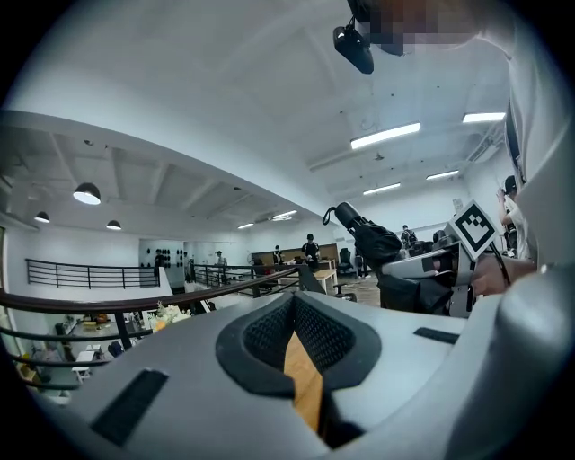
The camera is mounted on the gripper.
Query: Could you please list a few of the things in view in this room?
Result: Railings, ceiling lights, people, umbrella, gripper
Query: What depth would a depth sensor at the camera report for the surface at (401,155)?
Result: Maybe 3.15 metres.
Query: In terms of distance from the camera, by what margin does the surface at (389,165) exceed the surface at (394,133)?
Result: The surface at (389,165) is farther by 2.08 metres.
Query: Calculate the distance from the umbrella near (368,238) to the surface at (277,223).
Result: They're about 6.81 metres apart.
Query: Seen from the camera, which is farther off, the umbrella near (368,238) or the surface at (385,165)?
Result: That would be the surface at (385,165).
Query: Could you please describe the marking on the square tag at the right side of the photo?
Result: Black-and-white blocky code pattern
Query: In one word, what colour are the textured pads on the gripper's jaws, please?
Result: Black
